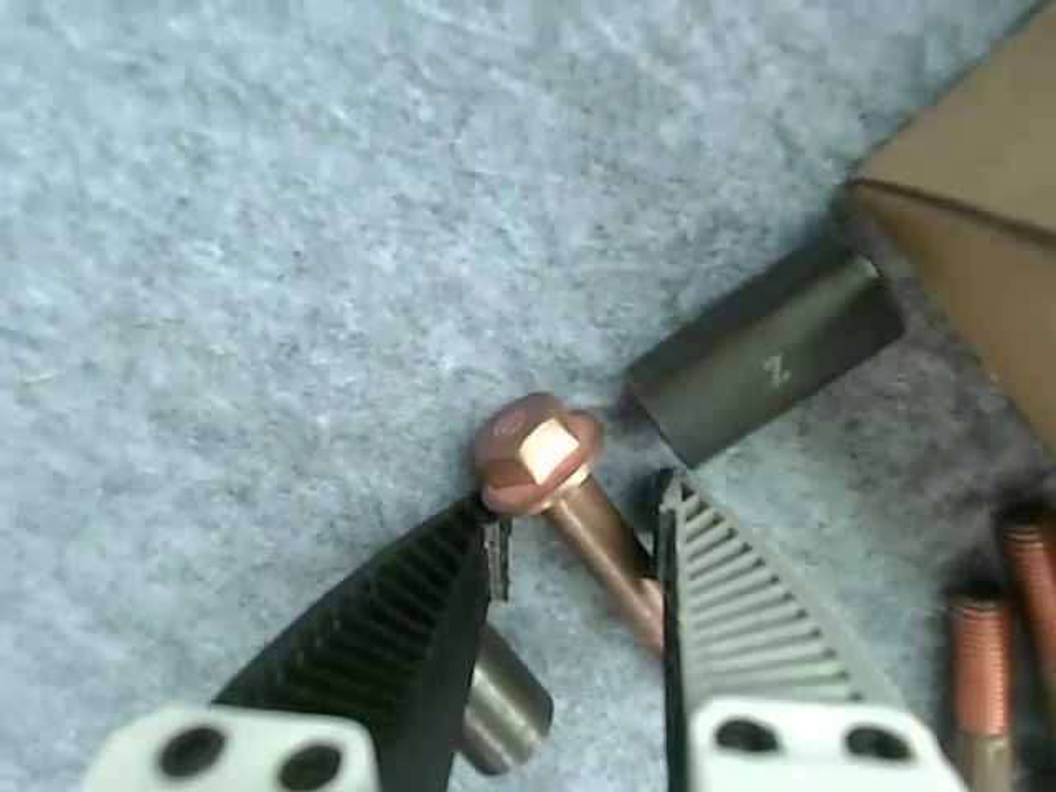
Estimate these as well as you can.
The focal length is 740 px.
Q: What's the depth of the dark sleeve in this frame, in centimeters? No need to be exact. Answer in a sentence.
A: It's roughly 10 centimetres from the lens.
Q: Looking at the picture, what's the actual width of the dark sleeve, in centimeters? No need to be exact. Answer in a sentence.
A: It measures about 2 centimetres.
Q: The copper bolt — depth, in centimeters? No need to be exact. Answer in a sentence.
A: Its depth is about 10 centimetres.
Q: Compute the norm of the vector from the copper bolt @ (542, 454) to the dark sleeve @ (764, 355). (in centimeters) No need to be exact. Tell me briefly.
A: Around 3 centimetres.
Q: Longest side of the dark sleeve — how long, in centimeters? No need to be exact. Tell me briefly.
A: 4 centimetres or so.
